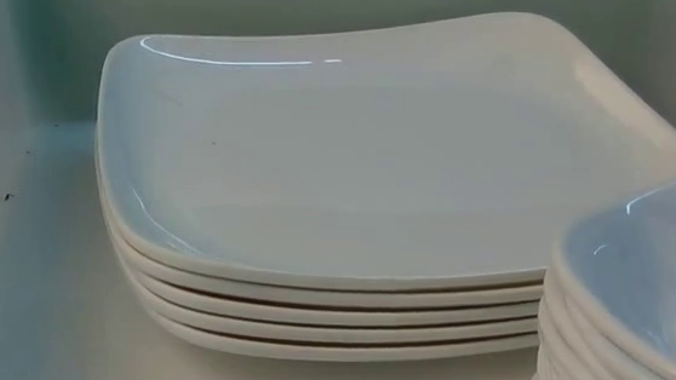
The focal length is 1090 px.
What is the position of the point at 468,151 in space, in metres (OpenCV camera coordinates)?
(0.054, -0.015, 0.477)

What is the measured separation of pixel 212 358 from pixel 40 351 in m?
0.065

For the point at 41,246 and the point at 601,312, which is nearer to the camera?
the point at 601,312

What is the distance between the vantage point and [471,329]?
0.377m

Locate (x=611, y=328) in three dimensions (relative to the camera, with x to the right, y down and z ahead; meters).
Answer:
(0.066, 0.034, 0.278)

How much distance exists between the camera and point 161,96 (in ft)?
1.609

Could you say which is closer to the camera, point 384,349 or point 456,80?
point 384,349

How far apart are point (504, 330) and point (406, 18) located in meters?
0.256

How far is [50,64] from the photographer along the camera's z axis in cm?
58.1

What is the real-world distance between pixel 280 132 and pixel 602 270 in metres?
0.200

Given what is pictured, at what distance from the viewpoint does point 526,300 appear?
381 mm

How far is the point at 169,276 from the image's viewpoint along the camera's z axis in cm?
36.0

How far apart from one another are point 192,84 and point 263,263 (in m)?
0.149

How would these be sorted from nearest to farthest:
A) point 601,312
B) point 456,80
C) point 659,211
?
1. point 601,312
2. point 659,211
3. point 456,80

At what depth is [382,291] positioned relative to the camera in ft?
1.194

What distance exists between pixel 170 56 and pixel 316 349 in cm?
20.7

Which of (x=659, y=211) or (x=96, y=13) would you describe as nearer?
(x=659, y=211)

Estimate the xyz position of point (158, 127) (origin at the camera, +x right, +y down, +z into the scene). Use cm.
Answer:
(-7.7, -2.7, 46.7)

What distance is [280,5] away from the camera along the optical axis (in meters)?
0.587

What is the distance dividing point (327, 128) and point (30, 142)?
0.548ft

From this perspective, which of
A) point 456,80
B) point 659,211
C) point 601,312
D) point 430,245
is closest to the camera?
point 601,312

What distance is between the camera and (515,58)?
55.2 cm

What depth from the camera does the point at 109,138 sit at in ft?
1.437
